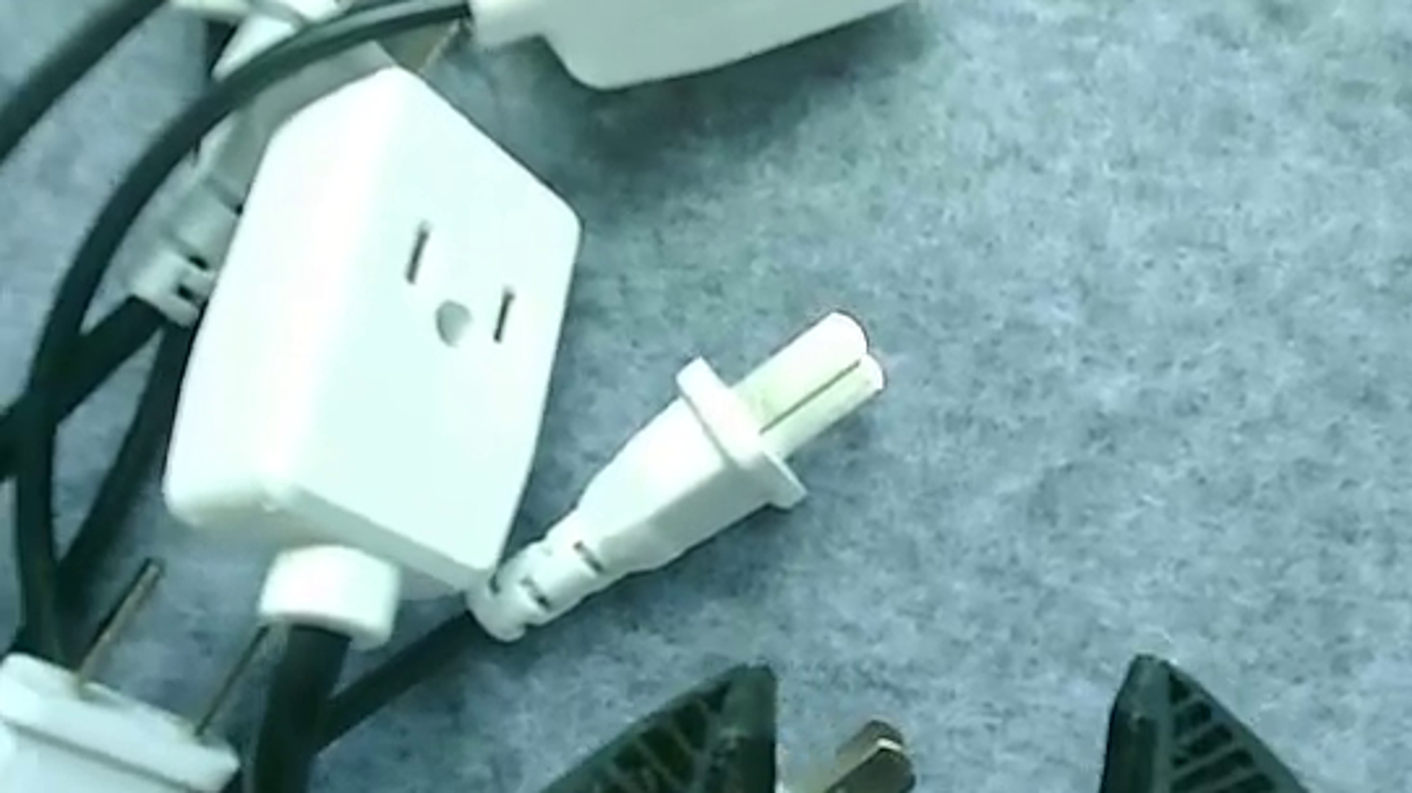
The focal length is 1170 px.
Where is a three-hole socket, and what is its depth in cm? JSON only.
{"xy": [455, 316], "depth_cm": 12.0}
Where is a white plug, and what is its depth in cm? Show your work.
Location: (369, 374)
Edges: (296, 618), (454, 113)
Apparent span = √((454 - 296)² + (618 - 113)²) = 529 px
Actual span ≈ 5.3 cm
Distance = focal length × actual span / apparent span = 1170 × 5.3 / 529 = 11.7 cm
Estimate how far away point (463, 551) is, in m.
0.115
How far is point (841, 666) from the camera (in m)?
0.141
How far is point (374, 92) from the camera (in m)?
0.117
